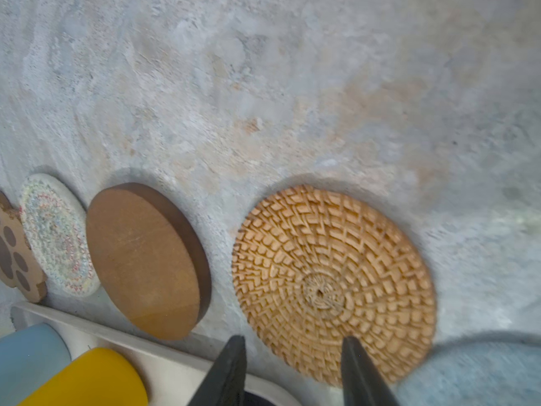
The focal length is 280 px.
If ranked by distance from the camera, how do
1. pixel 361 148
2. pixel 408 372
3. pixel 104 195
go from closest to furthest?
pixel 361 148
pixel 408 372
pixel 104 195

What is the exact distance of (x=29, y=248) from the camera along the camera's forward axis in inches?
11.52

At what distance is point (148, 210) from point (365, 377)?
0.491 feet

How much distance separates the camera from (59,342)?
333 millimetres

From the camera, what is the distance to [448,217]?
0.11 m

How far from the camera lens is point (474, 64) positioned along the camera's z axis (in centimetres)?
8.8

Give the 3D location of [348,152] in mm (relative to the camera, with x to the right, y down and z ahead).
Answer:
(34, -21, 118)

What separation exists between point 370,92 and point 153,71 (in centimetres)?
11.8

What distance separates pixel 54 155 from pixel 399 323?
0.26m

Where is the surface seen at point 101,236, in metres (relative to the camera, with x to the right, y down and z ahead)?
(-0.120, 0.022, 0.213)

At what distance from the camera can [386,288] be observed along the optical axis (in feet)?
0.40

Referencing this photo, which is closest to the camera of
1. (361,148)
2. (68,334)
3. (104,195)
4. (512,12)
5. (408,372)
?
(512,12)

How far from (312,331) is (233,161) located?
0.10 m

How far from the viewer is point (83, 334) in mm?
304

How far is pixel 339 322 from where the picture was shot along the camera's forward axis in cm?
14.3

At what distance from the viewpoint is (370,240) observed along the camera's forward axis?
120 millimetres

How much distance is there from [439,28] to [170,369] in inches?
10.81

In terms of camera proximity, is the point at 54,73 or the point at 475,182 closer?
the point at 475,182

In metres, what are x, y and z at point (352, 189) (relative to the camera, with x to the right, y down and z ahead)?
(0.037, -0.006, 0.123)

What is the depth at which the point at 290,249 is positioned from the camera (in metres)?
0.14

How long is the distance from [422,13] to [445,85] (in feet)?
0.08

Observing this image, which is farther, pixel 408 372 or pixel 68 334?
pixel 68 334

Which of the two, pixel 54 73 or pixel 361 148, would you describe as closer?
pixel 361 148
